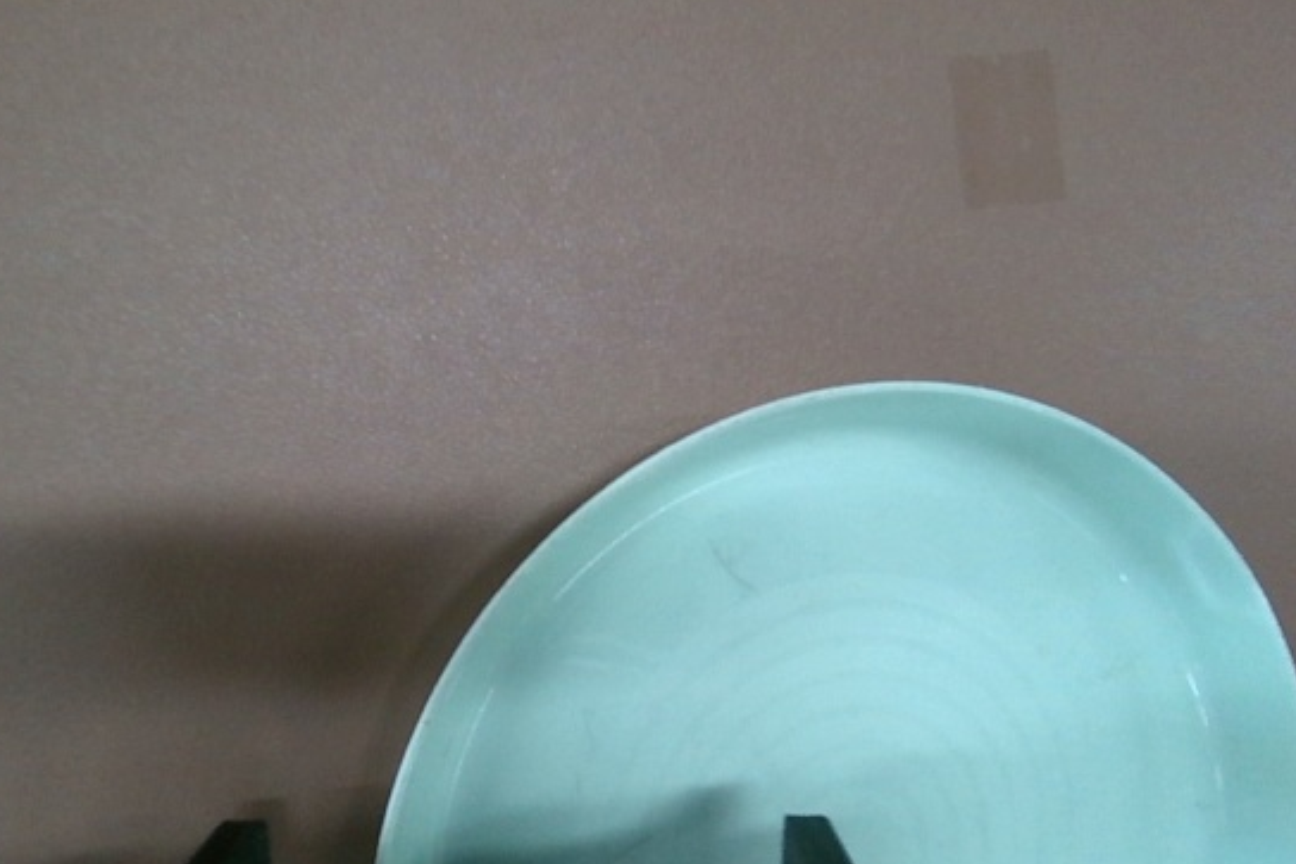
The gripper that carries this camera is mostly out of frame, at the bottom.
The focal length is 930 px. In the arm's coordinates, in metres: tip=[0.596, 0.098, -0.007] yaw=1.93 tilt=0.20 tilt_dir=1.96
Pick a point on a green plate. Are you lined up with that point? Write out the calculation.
Green plate: at (927, 615)
Going straight down, the gripper lands at: (526, 842)
Offset right in the picture ≈ 0.078 m
Offset up in the picture ≈ 0.036 m
Picture right, in the arm's axes = (cos(yaw), sin(yaw)) = (cos(1.93), sin(1.93)) = (-0.352, 0.936)
Picture up, in the arm's axes = (-sin(yaw), cos(yaw)) = (-0.936, -0.352)
Move = offset right × picture right + offset up × picture up = 0.078 × (-0.352, 0.936) + 0.036 × (-0.936, -0.352) = (-0.061, 0.060) m
Goal = tip + move = (0.596, 0.098) + (-0.061, 0.060) = (0.535, 0.158) m
Length of the move = √((-0.061)² + 0.060²) = 0.086 m
Lined up (within 0.02 m)? 0.086 ≥ 0.02, so no
